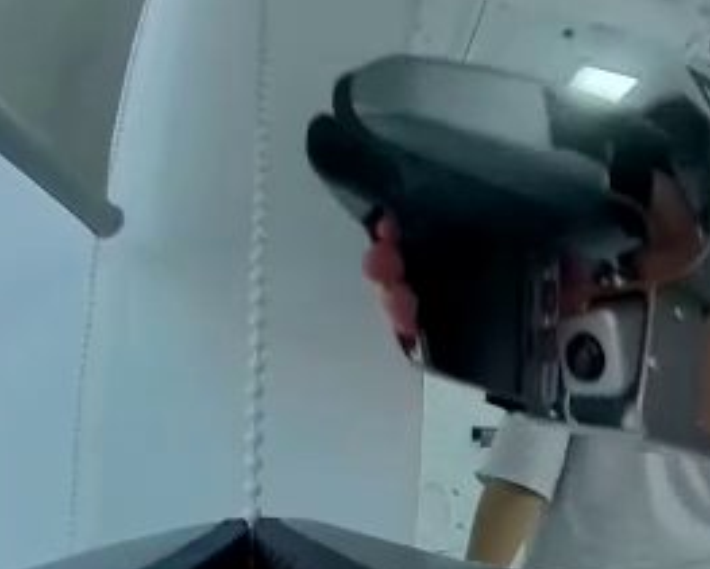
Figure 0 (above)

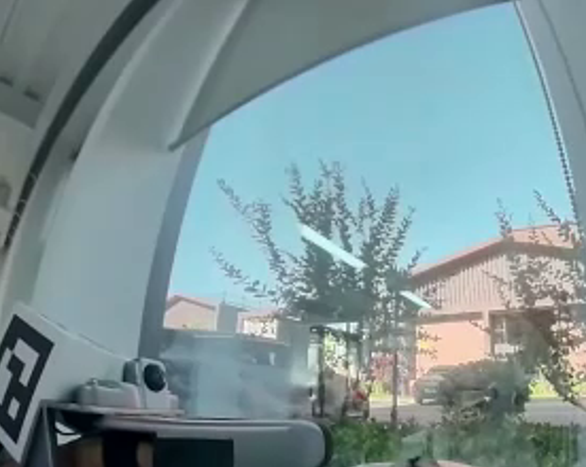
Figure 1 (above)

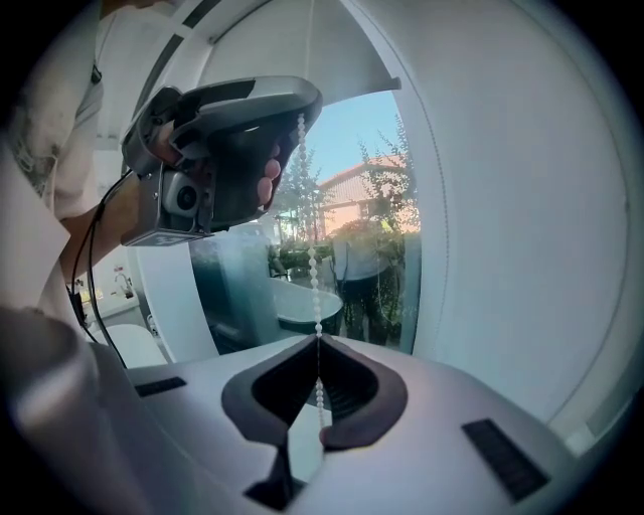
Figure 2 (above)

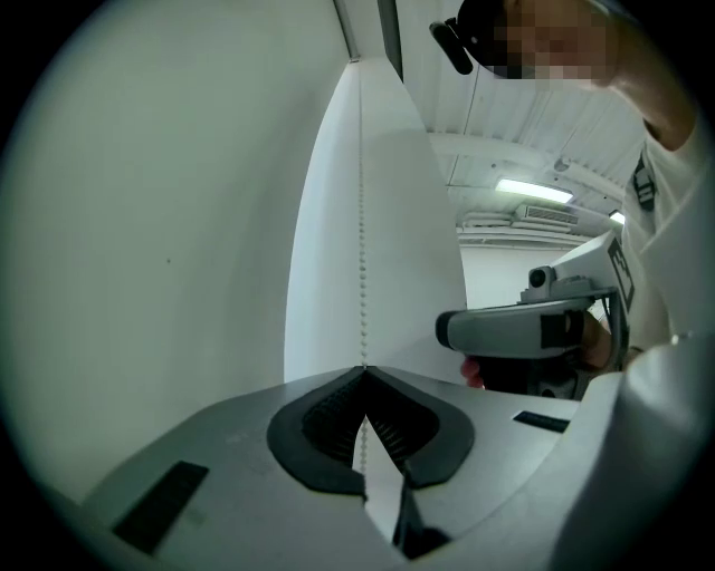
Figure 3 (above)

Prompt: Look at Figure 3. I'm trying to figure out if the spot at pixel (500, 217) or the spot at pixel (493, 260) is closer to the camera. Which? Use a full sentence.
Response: Between the spot at pixel (500, 217) and the spot at pixel (493, 260), the lens is nearest to the spot at pixel (500, 217).

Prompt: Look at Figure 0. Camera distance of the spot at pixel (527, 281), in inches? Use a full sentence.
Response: The distance between the lens and the spot at pixel (527, 281) is 6.4 in.

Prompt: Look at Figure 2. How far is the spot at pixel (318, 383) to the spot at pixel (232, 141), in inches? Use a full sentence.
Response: distance from the spot at pixel (318, 383) to the spot at pixel (232, 141) is roughly 7.3 in

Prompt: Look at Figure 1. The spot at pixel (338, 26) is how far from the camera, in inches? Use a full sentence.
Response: Measured from the camera, the spot at pixel (338, 26) is 22.6 in away.

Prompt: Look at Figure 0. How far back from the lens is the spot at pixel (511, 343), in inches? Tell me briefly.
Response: The spot at pixel (511, 343) sits 6.4 in from the camera.

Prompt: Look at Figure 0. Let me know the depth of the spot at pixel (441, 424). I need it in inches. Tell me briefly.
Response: The depth of the spot at pixel (441, 424) is 100.0 in.

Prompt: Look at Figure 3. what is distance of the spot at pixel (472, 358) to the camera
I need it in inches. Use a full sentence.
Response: The camera is separated from the spot at pixel (472, 358) by 4.4 in.

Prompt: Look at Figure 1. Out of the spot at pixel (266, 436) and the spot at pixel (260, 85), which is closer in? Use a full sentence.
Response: Of the two, the spot at pixel (266, 436) and the spot at pixel (260, 85), the one nearest the camera is the spot at pixel (266, 436).

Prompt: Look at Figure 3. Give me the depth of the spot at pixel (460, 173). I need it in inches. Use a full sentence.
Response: From the lens, the spot at pixel (460, 173) is about 60.0 in away.

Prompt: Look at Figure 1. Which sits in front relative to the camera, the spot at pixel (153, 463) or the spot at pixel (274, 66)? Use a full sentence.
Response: For the spot at pixel (153, 463) versus the spot at pixel (274, 66), closer to the camera is the spot at pixel (153, 463).

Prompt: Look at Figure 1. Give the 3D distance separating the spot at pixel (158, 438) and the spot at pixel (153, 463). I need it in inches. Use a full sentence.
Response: The distance from the spot at pixel (158, 438) to the spot at pixel (153, 463) is 0.5 in.

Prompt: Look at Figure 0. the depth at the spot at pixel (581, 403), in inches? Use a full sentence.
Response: From where the picture was taken, the spot at pixel (581, 403) is about 5.7 in away.

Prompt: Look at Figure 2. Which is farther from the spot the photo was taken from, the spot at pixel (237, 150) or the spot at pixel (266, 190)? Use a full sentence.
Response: Measured from the camera, the farther of the spot at pixel (237, 150) and the spot at pixel (266, 190) is the spot at pixel (266, 190).

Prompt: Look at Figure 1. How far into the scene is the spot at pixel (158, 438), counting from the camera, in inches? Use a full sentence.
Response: Relative to the camera, the spot at pixel (158, 438) sits at a depth of 4.9 in.

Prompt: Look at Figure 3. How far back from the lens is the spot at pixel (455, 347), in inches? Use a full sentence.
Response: The camera is separated from the spot at pixel (455, 347) by 3.3 in.

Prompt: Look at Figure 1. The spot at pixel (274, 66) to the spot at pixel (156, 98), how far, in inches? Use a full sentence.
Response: The 3D distance between the spot at pixel (274, 66) and the spot at pixel (156, 98) comes to 13.3 in.

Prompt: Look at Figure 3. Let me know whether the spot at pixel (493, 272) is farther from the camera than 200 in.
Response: no

